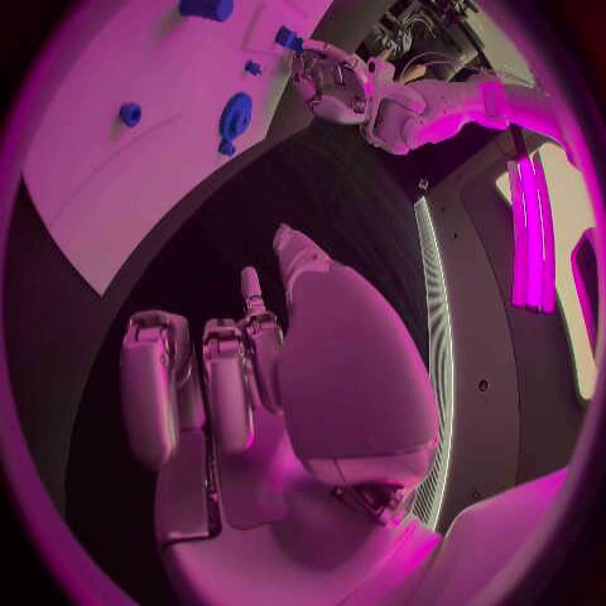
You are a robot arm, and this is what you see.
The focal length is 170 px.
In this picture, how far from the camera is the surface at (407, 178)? I'd estimate 213.2 centimetres.
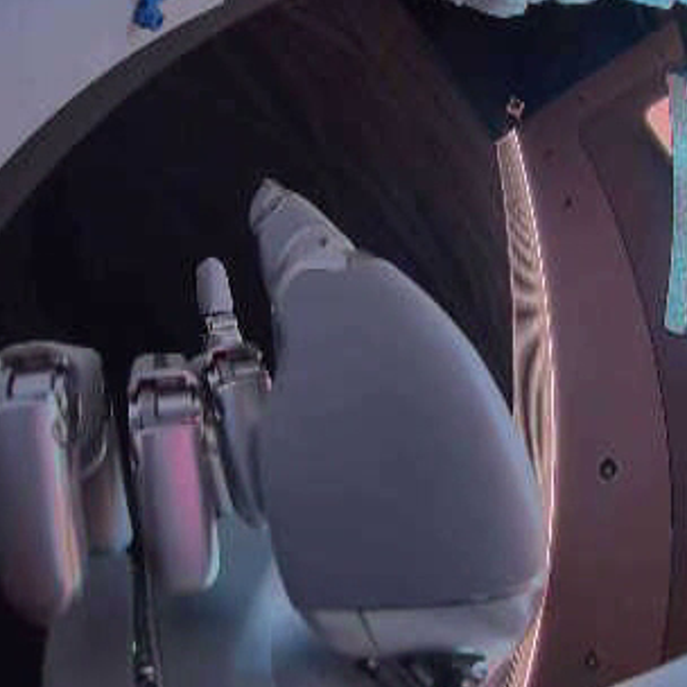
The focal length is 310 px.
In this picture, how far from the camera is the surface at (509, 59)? I'd estimate 207.2 centimetres.
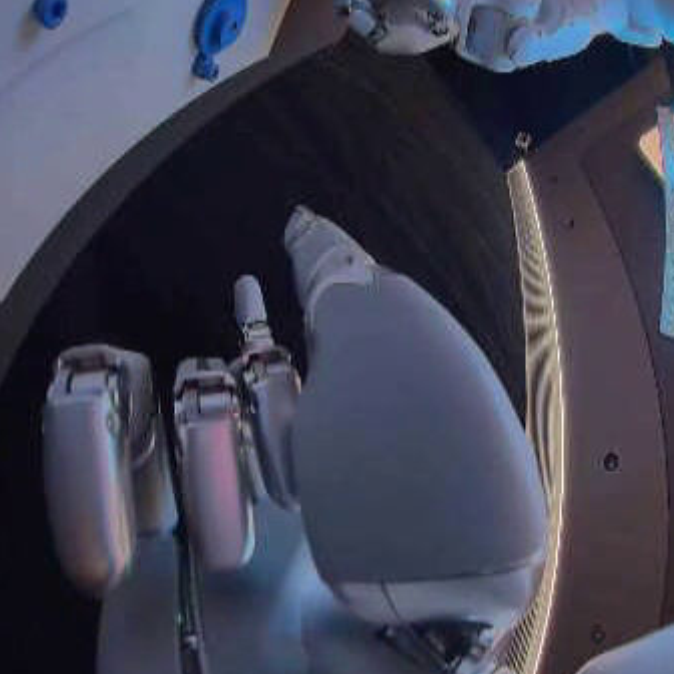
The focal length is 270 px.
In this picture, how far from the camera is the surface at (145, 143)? I'd estimate 20.6 centimetres.
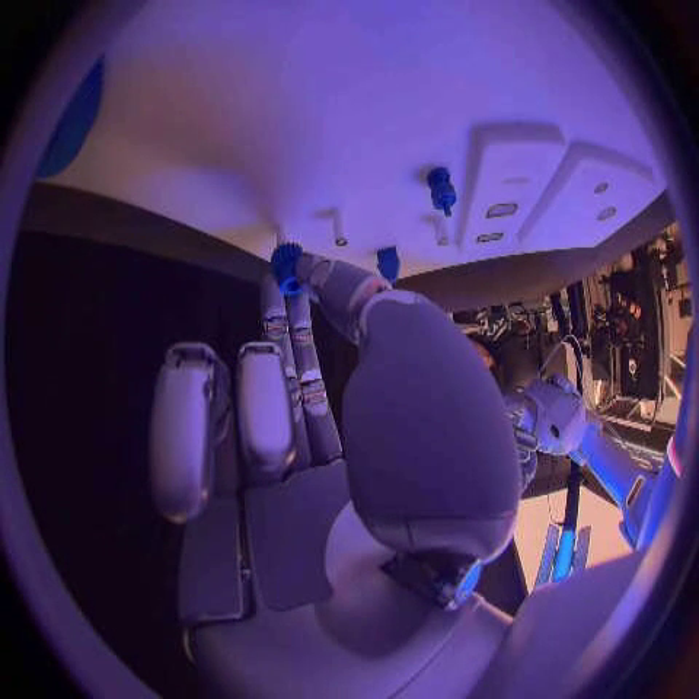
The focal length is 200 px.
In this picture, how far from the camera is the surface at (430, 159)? I'd estimate 7.7 centimetres.
